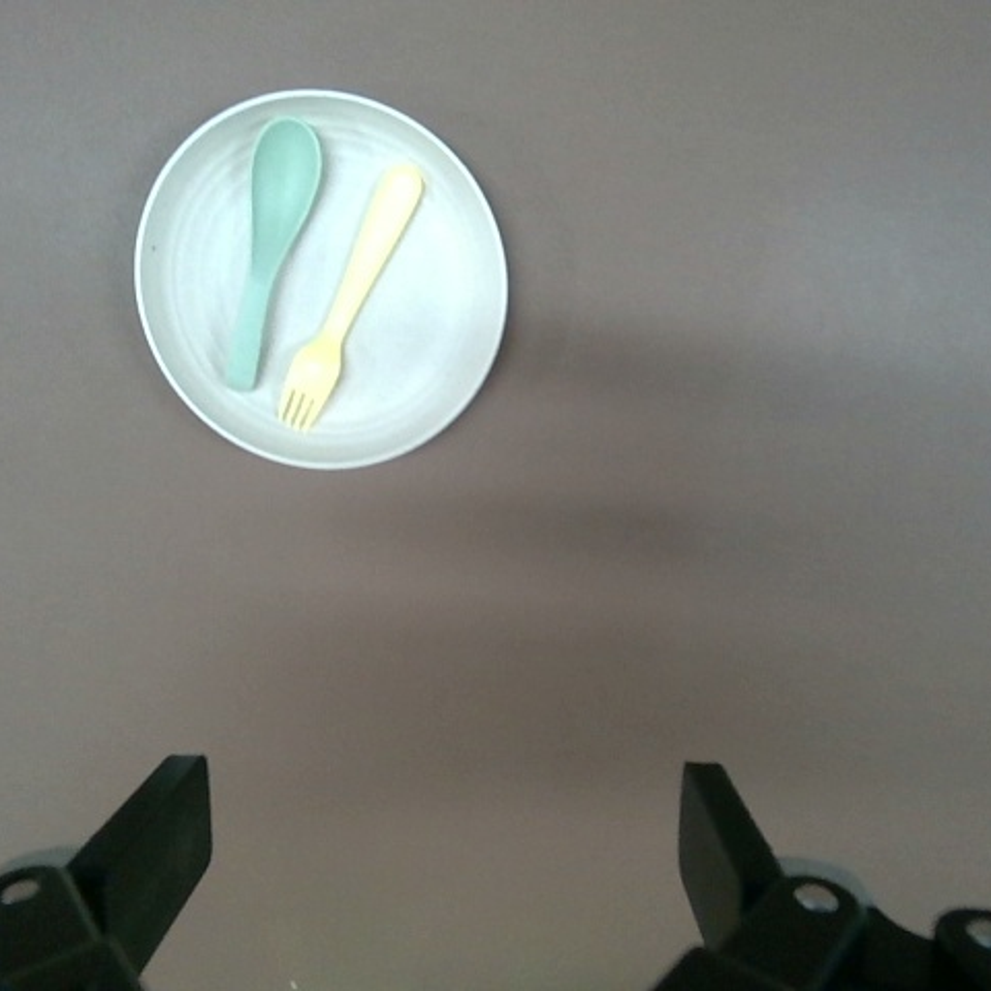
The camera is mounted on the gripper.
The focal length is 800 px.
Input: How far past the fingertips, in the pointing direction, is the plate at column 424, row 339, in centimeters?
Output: 31.8 cm
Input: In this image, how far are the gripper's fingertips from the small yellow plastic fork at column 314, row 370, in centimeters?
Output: 34.1 cm
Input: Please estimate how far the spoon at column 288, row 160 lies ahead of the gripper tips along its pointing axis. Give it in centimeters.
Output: 27.9 cm
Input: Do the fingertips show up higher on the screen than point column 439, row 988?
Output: yes
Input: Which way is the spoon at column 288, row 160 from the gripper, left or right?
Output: left
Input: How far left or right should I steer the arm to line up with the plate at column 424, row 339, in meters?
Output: left: 0.033 m
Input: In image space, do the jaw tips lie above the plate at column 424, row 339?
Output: no
